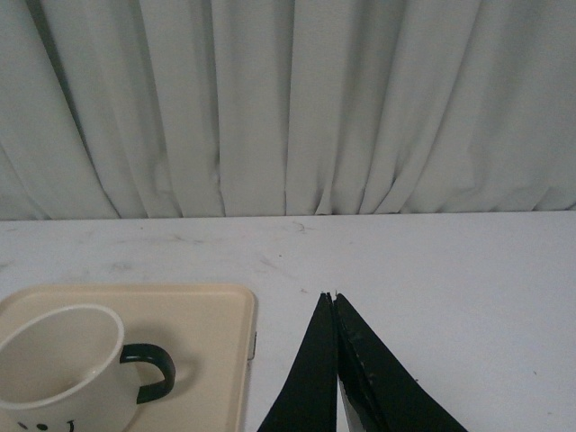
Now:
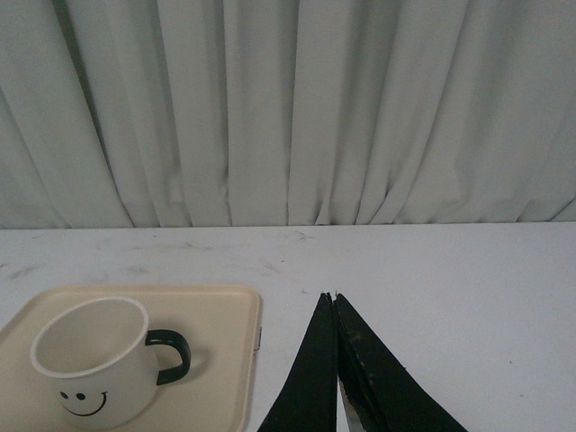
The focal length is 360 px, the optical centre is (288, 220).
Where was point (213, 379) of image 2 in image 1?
[202, 393]
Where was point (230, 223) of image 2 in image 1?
[223, 213]
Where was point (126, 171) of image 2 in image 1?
[107, 157]
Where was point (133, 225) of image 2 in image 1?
[118, 215]
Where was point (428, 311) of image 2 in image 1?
[440, 312]
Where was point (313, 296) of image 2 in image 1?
[313, 295]
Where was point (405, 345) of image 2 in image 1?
[415, 351]
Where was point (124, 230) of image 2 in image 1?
[108, 222]
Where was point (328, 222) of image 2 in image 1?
[330, 212]
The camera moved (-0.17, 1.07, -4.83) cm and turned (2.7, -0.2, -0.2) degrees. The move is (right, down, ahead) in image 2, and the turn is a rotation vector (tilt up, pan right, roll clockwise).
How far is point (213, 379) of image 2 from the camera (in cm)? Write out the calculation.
Match in image 1: (202, 393)
Lens distortion: small
With the camera's turn undone = (202, 393) rotated by (-2.7, 0.2, 0.2) degrees = (201, 414)
Disparity in y = 414 - 379 = 35 px
Pixels from centre = 414 - 220 = 194 px
Depth = (focal length × move down - pixels from centre × move ahead) / disparity = (360 × 1.07 - 194 × (-4.83)) / 35 = (385.2 - (-937.02)) / 35 = 1322.22 / 35 = 37.8 cm
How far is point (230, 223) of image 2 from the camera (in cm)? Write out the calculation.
Match in image 1: (223, 213)
Lens distortion: small
With the camera's turn undone = (223, 213) rotated by (-2.7, 0.2, 0.2) degrees = (224, 230)
Disparity in y = 230 - 223 = 7 px, too small to triangulate
Depth by eye ≈ 62.7 cm
